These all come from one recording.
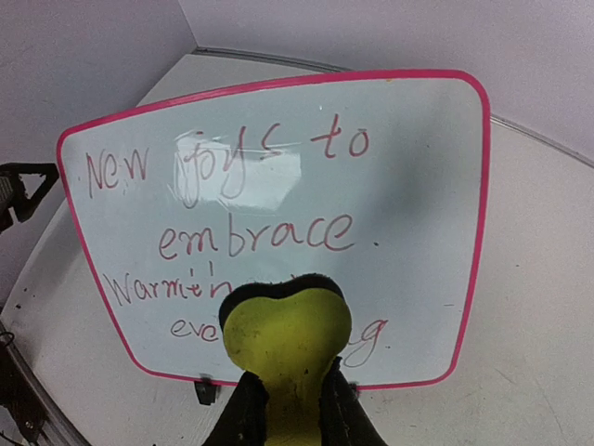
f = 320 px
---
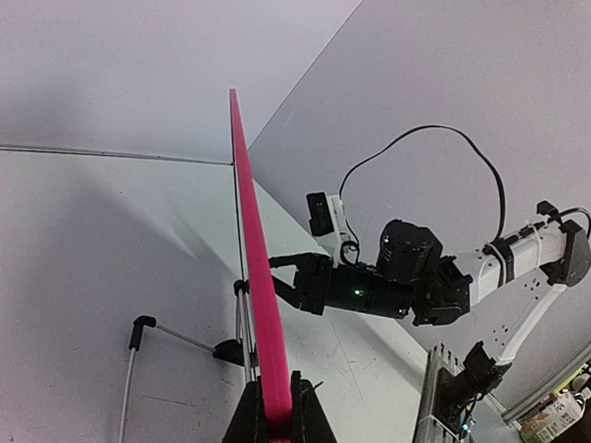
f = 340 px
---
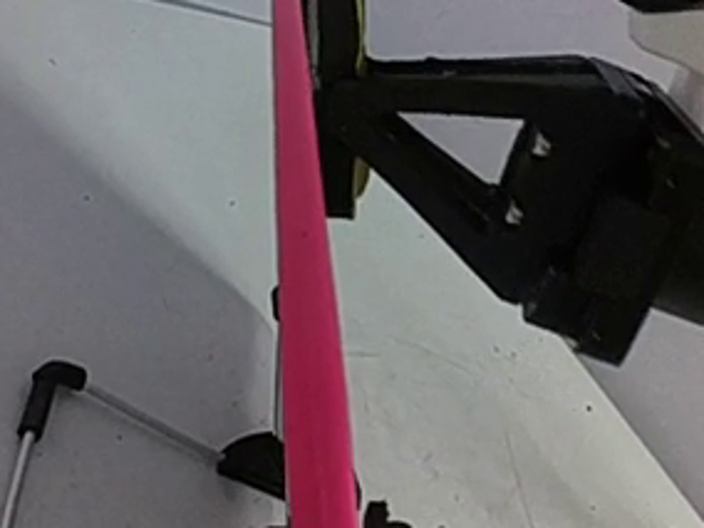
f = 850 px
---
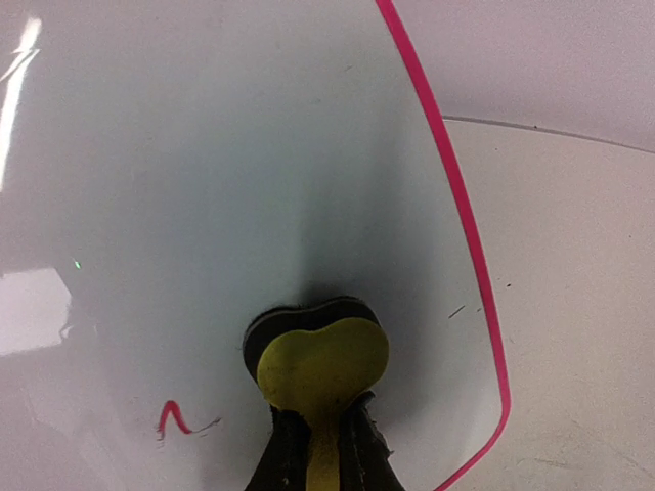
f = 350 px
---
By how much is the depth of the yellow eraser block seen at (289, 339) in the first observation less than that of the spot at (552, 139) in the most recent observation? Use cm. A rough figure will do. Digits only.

27

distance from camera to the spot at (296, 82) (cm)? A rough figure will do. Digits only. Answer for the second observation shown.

90

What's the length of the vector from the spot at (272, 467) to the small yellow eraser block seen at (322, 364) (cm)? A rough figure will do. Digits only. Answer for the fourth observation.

3

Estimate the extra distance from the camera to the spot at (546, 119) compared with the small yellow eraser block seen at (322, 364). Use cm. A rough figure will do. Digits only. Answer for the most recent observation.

30

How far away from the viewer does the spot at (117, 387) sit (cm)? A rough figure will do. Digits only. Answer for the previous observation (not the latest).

39

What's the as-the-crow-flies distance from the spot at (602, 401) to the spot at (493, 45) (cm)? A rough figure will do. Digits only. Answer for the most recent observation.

37

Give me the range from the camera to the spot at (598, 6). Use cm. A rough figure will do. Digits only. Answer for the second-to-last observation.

84

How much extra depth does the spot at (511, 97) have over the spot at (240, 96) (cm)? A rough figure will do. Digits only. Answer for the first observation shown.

20

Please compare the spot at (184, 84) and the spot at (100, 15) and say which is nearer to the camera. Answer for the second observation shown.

spot at (100, 15)

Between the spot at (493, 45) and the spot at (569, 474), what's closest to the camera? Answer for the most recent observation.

spot at (569, 474)

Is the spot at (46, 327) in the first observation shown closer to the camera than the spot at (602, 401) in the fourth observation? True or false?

false

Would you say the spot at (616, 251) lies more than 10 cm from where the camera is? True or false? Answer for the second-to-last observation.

true

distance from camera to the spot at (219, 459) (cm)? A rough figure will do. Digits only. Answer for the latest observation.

10

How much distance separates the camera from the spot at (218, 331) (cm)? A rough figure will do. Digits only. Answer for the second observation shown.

41

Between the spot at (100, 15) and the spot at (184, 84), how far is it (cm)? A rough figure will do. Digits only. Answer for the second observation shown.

25

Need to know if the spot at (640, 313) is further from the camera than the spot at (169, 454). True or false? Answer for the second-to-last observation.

false

